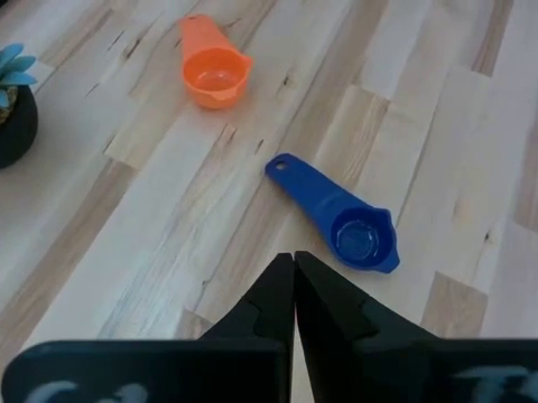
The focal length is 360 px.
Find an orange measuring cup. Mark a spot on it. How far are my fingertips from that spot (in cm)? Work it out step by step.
Where the fingertips would meet: at (292, 269), depth ≈ 11.0 cm
Orange measuring cup: at (216, 66), depth ≈ 34.5 cm
Ahead = object depth - fingertip depth = 34.5 - 11.0 = 23.5 cm
Right of the fingertips ≈ -5.0 cm
Down from the fingertips ≈ -15.2 cm
Total distance = sqrt(ahead^2 + right^2 + down^2) = sqrt(23.5^2 + (-5.0)^2 + (-15.2)^2) = 28.4 cm
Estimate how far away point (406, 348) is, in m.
0.042
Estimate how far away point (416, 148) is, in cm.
34.5
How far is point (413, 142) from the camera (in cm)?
34.7
